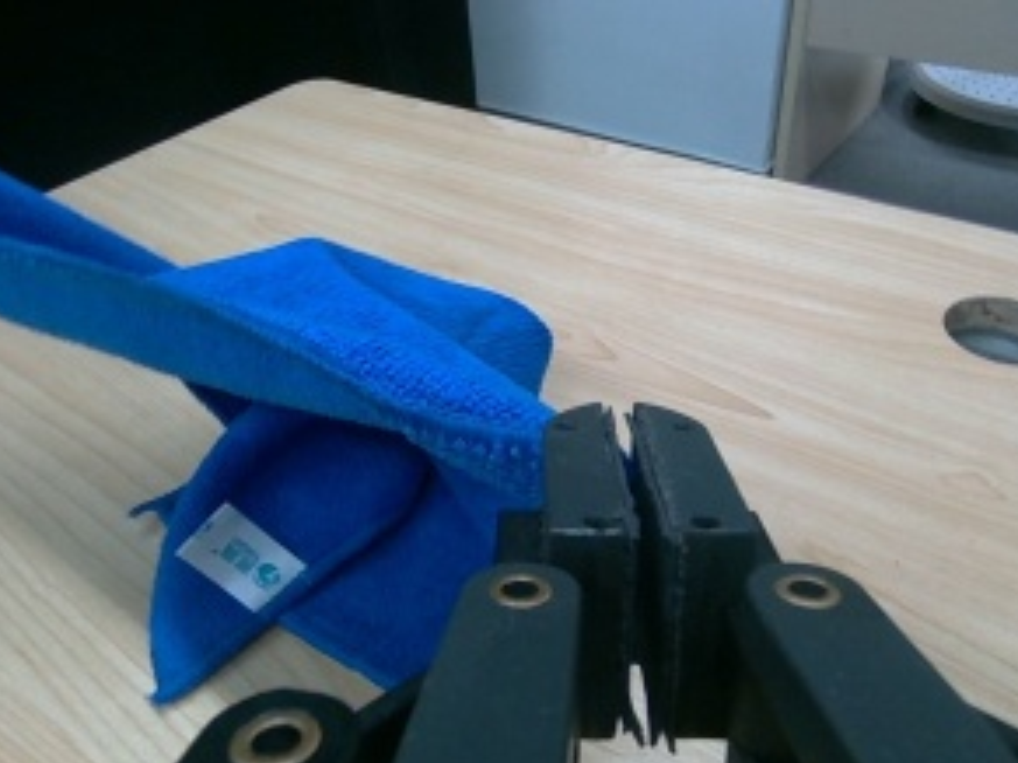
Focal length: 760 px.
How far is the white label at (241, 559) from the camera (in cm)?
25.6
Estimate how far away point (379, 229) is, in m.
0.431
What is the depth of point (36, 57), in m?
0.980
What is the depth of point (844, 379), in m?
0.311
